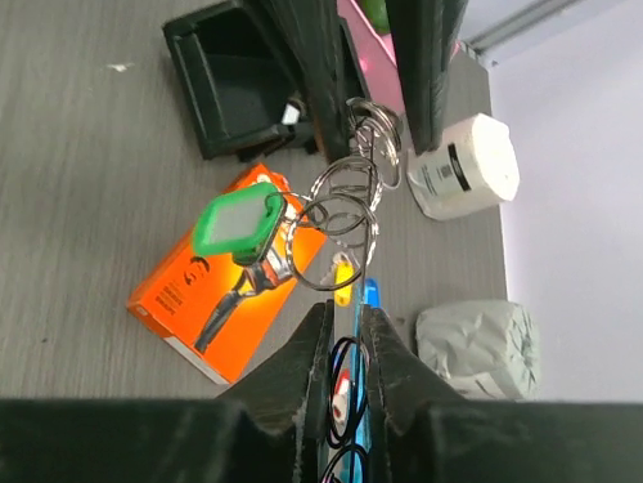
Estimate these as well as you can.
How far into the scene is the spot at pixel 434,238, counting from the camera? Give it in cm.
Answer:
roughly 66.4cm
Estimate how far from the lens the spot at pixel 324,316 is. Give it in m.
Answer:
roughly 0.129m
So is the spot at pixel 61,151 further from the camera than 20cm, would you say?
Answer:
yes
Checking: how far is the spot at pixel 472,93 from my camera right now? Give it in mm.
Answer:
roughly 834mm
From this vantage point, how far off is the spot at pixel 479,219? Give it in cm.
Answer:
roughly 75.2cm
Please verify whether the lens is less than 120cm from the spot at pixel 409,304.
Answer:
yes
